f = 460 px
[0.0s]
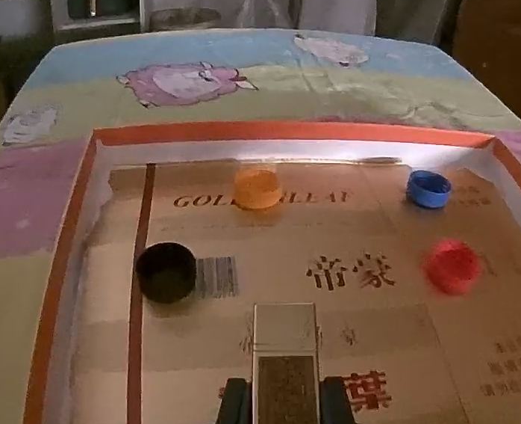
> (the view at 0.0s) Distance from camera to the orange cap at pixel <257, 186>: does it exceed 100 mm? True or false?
true
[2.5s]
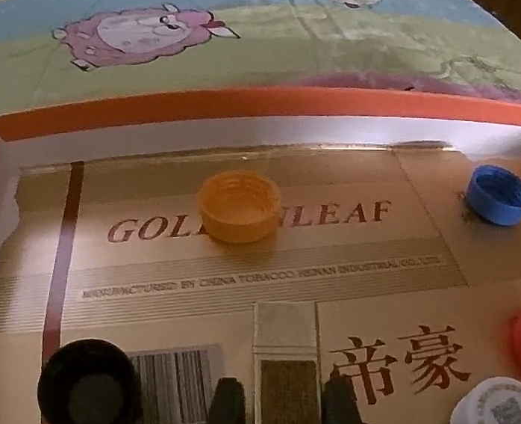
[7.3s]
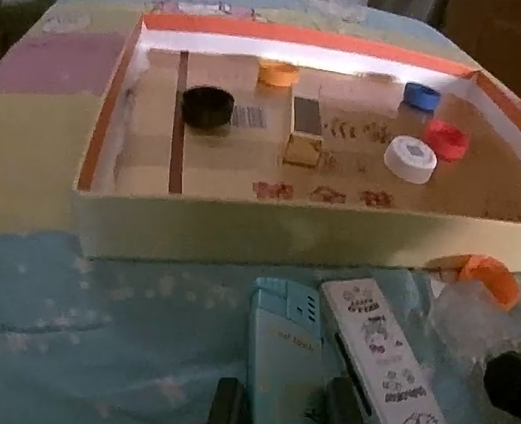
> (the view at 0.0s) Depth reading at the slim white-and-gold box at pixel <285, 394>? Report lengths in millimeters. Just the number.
110
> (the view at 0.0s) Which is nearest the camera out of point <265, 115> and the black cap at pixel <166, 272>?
black cap at pixel <166, 272>
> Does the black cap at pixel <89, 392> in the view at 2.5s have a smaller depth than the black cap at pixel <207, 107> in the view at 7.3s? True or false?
true
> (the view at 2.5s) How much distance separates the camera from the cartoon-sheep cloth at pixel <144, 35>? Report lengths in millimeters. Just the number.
300
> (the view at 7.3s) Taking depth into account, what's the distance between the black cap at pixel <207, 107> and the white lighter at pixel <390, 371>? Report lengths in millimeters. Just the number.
171
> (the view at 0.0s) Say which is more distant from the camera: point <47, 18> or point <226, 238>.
point <47, 18>
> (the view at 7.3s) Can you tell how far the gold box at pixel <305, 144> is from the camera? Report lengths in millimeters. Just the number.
237
